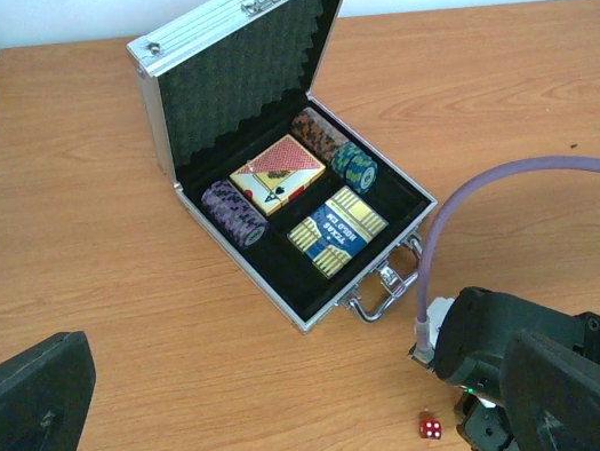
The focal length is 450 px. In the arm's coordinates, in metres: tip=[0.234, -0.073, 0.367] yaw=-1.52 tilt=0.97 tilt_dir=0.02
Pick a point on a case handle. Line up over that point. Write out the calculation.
Case handle: pixel (396, 286)
Going straight down, the gripper lands at: (278, 435)
Offset right in the picture ≈ 0.118 m
Offset up in the picture ≈ 0.138 m
Picture right, in the arm's axes = (cos(yaw), sin(yaw)) = (cos(-1.52), sin(-1.52)) = (0.051, -0.999)
Picture up, in the arm's axes = (-sin(yaw), cos(yaw)) = (0.999, 0.051)
Move = offset right × picture right + offset up × picture up = 0.118 × (0.051, -0.999) + 0.138 × (0.999, 0.051) = (0.144, -0.111) m
New position = tip + move = (0.234, -0.073) + (0.144, -0.111) = (0.378, -0.184) m
Length of the move = √(0.144² + (-0.111)²) = 0.182 m
Lined up already (within 0.02 m)? 0.182 ≥ 0.02, so no
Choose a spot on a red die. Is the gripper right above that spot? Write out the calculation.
Red die: pixel (431, 430)
Going straight down, the gripper lands at: (278, 435)
Offset right in the picture ≈ 0.136 m
Offset up in the picture ≈ 0.004 m
Picture right, in the arm's axes = (cos(yaw), sin(yaw)) = (cos(-1.52), sin(-1.52)) = (0.051, -0.999)
Picture up, in the arm's axes = (-sin(yaw), cos(yaw)) = (0.999, 0.051)
Move = offset right × picture right + offset up × picture up = 0.136 × (0.051, -0.999) + 0.004 × (0.999, 0.051) = (0.011, -0.136) m
New position = tip + move = (0.234, -0.073) + (0.011, -0.136) = (0.245, -0.209) m
Length of the move = √(0.011² + (-0.136)²) = 0.136 m
Lined up (within 0.02 m)? 0.136 ≥ 0.02, so no
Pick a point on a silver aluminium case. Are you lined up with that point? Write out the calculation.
Silver aluminium case: pixel (173, 44)
Going straight down, the gripper lands at: (278, 435)
Offset right in the picture ≈ -0.082 m
Offset up in the picture ≈ 0.232 m
Picture right, in the arm's axes = (cos(yaw), sin(yaw)) = (cos(-1.52), sin(-1.52)) = (0.051, -0.999)
Picture up, in the arm's axes = (-sin(yaw), cos(yaw)) = (0.999, 0.051)
Move = offset right × picture right + offset up × picture up = -0.082 × (0.051, -0.999) + 0.232 × (0.999, 0.051) = (0.228, 0.094) m
New position = tip + move = (0.234, -0.073) + (0.228, 0.094) = (0.462, 0.021) m
Length of the move = √(0.228² + 0.094²) = 0.247 m
Lined up (within 0.02 m)? 0.247 ≥ 0.02, so no
